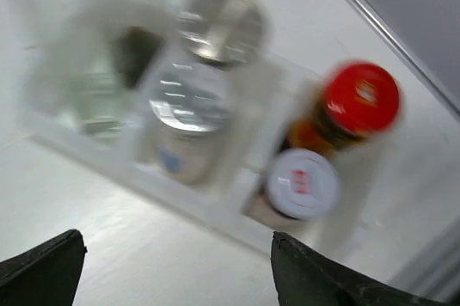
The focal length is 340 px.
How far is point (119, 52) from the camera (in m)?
0.375
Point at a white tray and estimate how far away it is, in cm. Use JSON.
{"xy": [273, 88], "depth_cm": 36.8}
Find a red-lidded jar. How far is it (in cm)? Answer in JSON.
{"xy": [358, 107], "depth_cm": 26.9}
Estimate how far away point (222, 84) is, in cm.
24.9
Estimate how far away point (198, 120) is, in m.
0.241
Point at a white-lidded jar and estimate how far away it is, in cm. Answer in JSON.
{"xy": [302, 187], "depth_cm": 29.2}
